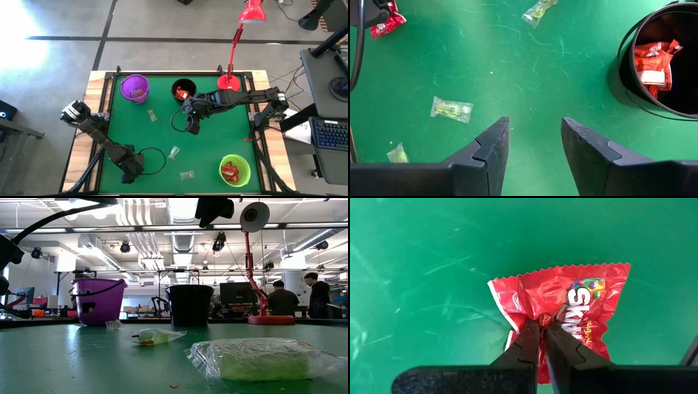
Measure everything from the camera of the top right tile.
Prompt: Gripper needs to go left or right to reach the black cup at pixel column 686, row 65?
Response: right

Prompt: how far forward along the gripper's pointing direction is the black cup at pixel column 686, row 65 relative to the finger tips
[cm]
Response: 18.8 centimetres

